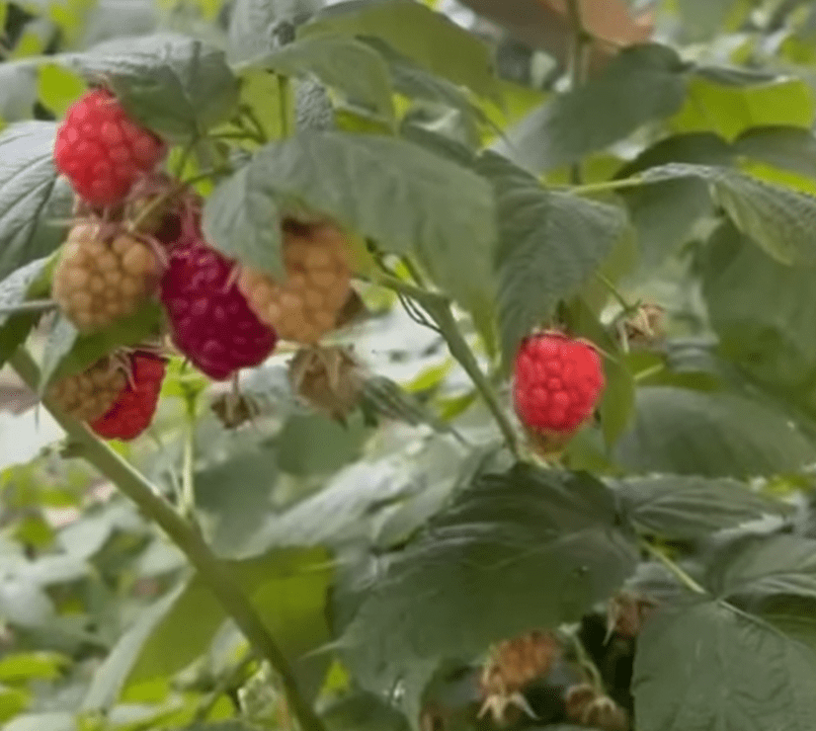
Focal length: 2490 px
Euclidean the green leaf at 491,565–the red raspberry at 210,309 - 12.5 cm
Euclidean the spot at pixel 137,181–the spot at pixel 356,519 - 24.6 cm
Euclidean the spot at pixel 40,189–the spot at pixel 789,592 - 18.0 cm
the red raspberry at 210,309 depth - 40.8 cm
